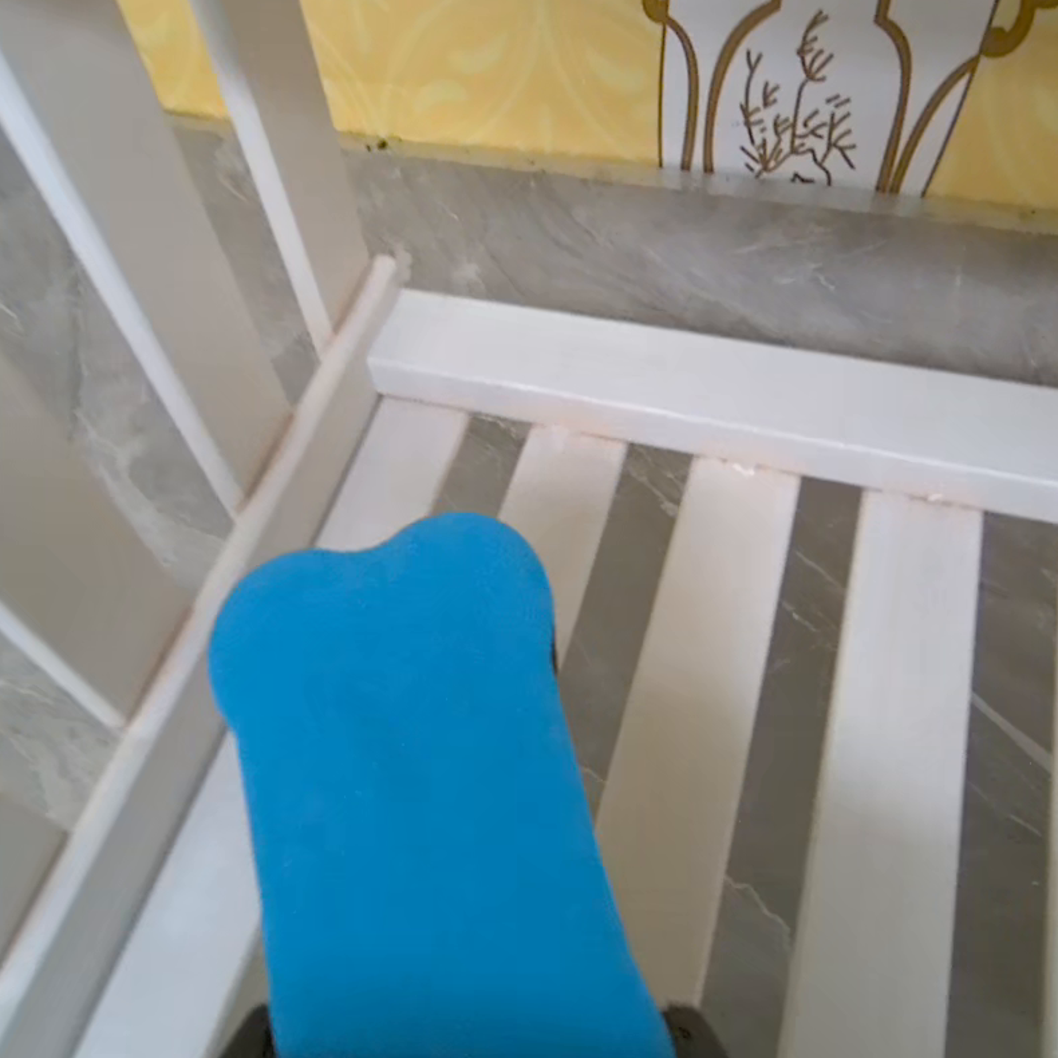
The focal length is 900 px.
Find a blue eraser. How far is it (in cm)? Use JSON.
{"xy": [472, 1039], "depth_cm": 8.2}
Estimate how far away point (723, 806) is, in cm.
13.8
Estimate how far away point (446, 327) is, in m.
0.18
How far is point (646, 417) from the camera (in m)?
0.17
